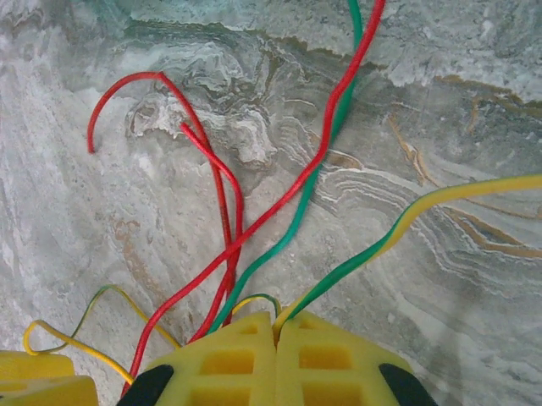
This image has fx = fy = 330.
(1) Can you tell how far the surface at <434, 72> is from the camera? Answer in inches. Number only.
Solution: 4.3
(2) How far back from the lens is the surface at <248, 161>? Answer in inches. Number only.
Solution: 5.6
(3) What's the spatial distance between the surface at <248, 161> and the surface at <486, 20>? Answer in inches. Number only.
Solution: 3.8
(4) How far does the camera sit from the surface at <486, 20>? Answer in inches. Number only.
Solution: 4.0
(5) What's the camera's distance to the surface at <427, 53>? Answer in inches. Number only.
Solution: 4.3
(6) What's the distance to the surface at <320, 248> from the camera position? Answer in inches. Number only.
Solution: 4.8
(7) Tell me how far it is between the surface at <469, 160> and the surface at <434, 72>. Answer in inches. Number only.
Solution: 1.3
(8) Measure the surface at <427, 53> to the surface at <371, 372>, straight line. Answer in inches. Number only.
Solution: 4.0
